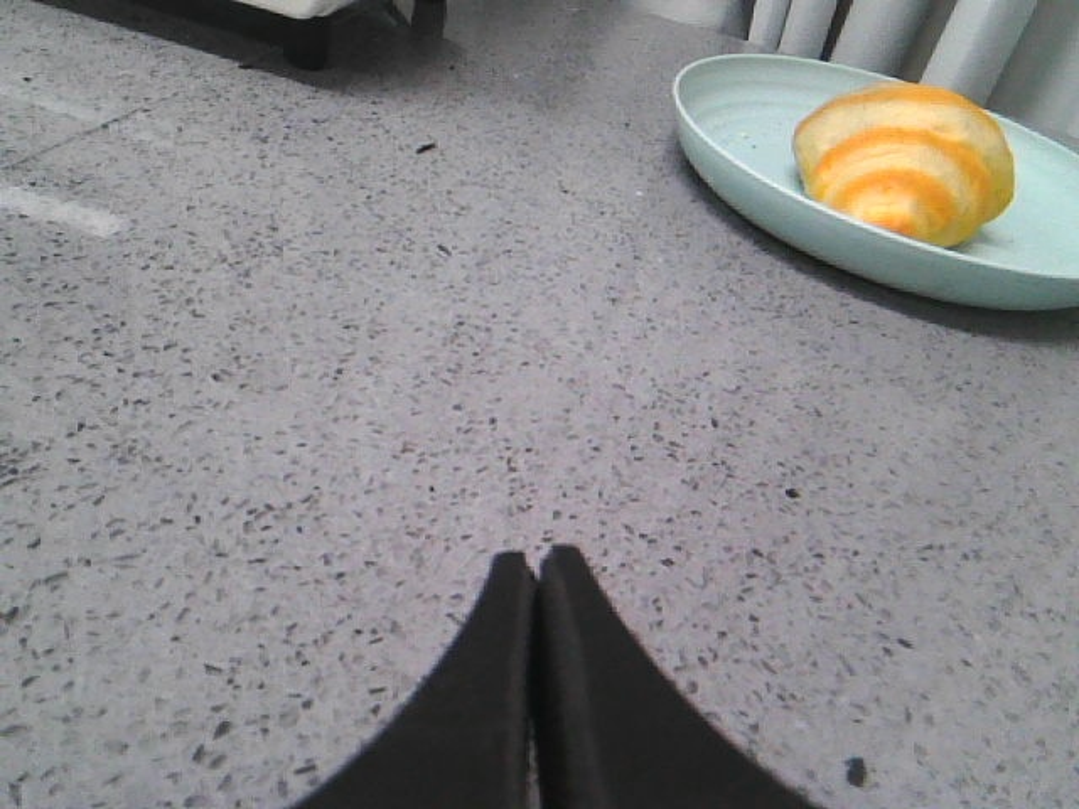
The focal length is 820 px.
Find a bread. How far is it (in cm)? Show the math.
Pixel: (907, 164)
Opposite edges: (802, 122), (1013, 192)
Span in the image = sqrt((1013 - 802)^2 + (192 - 122)^2) = 222 px
Actual span ≈ 8.6 cm
Depth = focal length * actual span / span in the image = 820 * 8.6 / 222 = 31.8 cm
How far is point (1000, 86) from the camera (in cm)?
56.6
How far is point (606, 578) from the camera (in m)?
0.174
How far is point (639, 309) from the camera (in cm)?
26.1
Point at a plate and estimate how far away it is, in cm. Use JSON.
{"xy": [761, 144], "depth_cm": 39.3}
